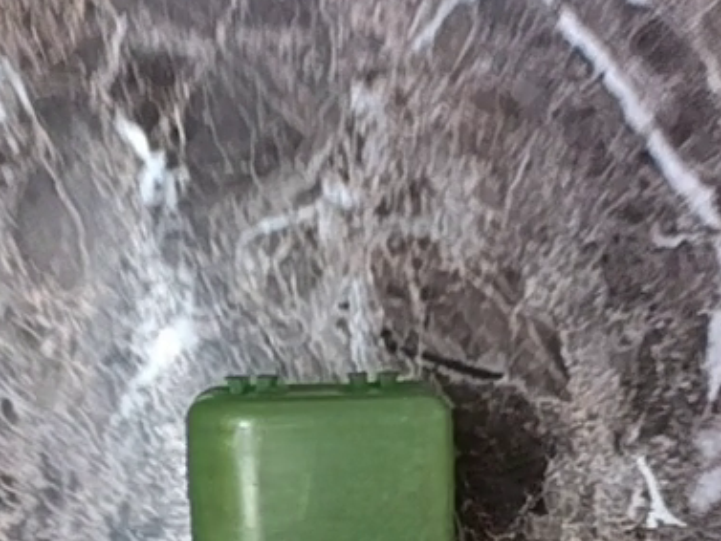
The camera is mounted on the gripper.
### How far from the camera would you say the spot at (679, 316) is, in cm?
13.1 centimetres

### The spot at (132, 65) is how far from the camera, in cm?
16.3 centimetres

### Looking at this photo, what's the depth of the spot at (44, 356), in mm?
141 millimetres

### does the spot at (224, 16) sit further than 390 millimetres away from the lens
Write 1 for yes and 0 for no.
0

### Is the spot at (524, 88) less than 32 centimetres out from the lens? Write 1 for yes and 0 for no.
1

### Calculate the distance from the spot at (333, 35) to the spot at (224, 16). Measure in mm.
31 millimetres

